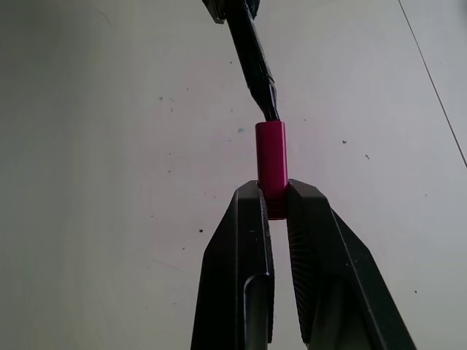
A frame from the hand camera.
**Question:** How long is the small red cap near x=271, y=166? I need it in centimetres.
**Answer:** 3.4

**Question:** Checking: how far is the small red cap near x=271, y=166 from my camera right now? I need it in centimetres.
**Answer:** 9.8

